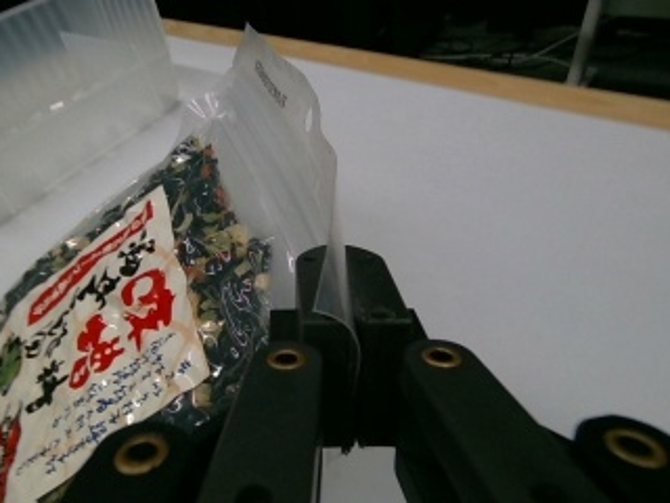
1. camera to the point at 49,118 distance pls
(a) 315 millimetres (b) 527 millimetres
(a)
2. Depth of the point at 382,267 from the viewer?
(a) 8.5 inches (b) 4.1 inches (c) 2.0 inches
(b)
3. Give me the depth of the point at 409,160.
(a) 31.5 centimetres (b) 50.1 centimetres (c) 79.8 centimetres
(a)
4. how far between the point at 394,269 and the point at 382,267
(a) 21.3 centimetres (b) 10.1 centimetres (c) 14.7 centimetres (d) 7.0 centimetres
(c)
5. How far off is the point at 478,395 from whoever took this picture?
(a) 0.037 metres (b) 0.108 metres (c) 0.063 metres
(c)
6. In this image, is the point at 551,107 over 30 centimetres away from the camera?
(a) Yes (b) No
(a)
